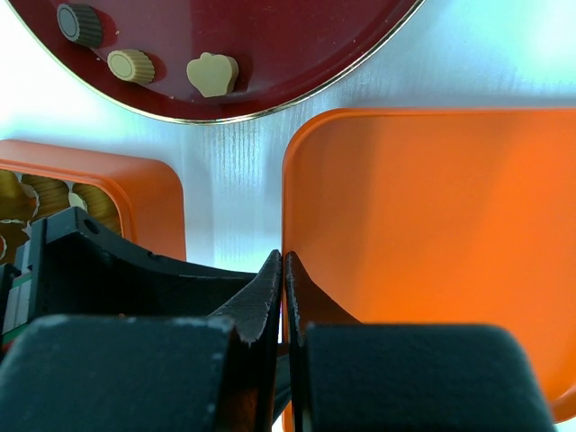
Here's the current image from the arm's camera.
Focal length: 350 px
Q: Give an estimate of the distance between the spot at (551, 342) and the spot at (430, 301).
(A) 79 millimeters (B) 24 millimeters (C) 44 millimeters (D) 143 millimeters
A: A
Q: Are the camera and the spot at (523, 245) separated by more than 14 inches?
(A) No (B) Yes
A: A
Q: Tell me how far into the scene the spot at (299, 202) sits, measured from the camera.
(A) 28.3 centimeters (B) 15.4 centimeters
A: B
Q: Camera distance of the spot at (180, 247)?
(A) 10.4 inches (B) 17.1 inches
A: A
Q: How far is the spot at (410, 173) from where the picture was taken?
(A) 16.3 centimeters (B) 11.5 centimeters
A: A
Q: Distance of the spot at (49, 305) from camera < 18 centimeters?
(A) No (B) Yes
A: B
